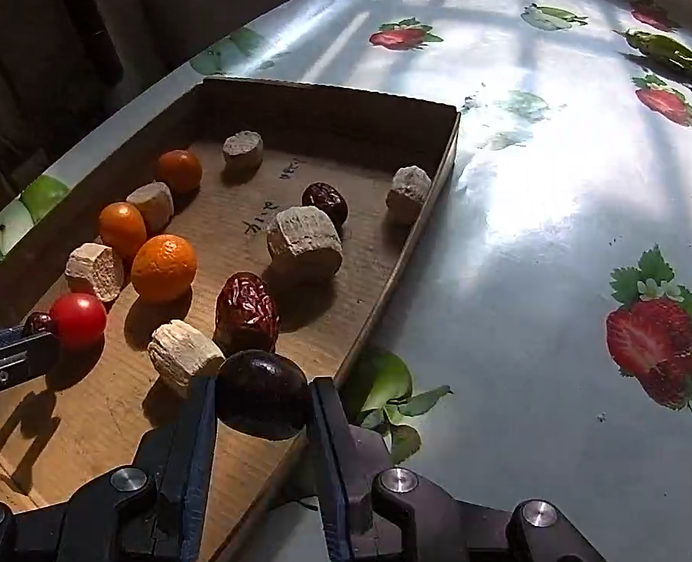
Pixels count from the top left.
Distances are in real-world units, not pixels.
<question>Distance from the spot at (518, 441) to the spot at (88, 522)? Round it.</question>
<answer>roughly 16 cm</answer>
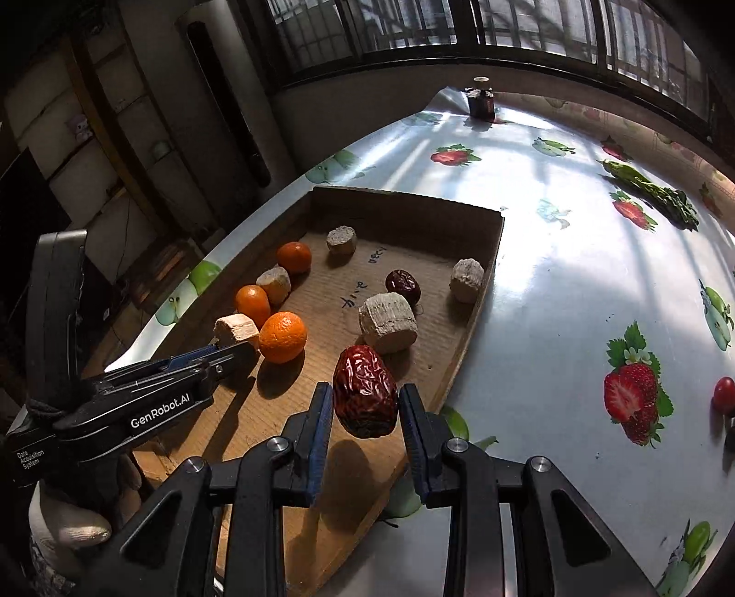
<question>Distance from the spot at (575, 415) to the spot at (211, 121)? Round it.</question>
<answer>roughly 207 cm</answer>
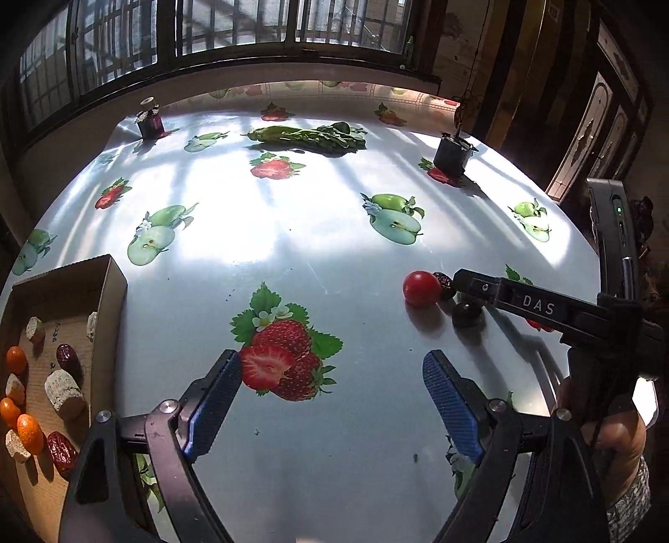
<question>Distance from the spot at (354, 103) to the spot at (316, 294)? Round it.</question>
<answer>roughly 52 cm</answer>
